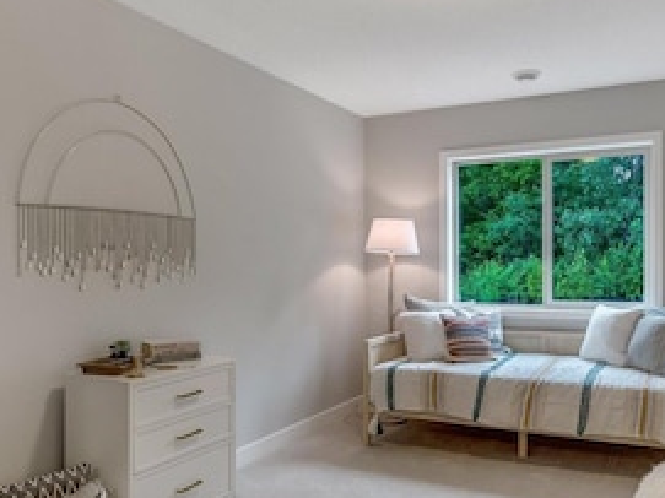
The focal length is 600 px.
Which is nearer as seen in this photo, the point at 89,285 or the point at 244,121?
the point at 89,285

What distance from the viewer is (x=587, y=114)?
4163mm

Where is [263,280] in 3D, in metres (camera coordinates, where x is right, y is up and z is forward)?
(-0.40, -0.20, 3.75)

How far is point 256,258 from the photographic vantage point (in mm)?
3699

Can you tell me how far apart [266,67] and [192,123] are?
0.74m

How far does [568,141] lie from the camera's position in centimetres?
422

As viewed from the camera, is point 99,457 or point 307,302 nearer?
point 99,457

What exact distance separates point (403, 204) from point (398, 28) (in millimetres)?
1871

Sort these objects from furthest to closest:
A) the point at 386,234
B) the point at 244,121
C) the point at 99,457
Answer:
the point at 386,234, the point at 244,121, the point at 99,457

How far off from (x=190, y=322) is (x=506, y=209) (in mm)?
2590

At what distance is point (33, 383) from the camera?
8.15 feet

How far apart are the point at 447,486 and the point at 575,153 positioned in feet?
8.36

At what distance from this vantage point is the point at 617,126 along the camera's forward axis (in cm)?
405

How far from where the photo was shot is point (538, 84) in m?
4.08

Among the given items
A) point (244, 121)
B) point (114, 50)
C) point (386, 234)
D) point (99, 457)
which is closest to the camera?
point (99, 457)

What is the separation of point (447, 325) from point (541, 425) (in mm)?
905

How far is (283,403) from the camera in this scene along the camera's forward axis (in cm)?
389

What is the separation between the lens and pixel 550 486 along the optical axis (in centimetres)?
308

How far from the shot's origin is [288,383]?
12.9 feet

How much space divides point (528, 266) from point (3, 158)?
3.48 metres

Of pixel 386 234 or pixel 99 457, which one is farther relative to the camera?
pixel 386 234

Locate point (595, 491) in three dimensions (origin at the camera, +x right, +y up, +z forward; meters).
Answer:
(1.37, -1.26, 3.00)

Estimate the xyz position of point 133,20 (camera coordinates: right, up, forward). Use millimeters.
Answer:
(-929, 1082, 2967)
